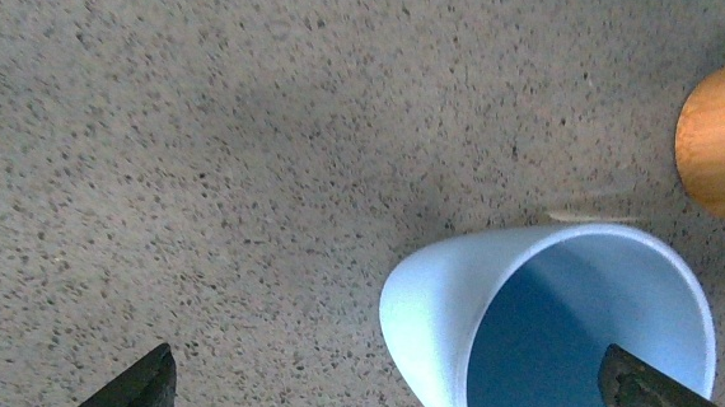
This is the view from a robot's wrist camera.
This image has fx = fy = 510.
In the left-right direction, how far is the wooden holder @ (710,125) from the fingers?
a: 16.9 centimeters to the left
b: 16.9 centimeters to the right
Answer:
b
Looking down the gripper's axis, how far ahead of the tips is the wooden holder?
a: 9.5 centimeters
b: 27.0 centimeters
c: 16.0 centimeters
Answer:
c
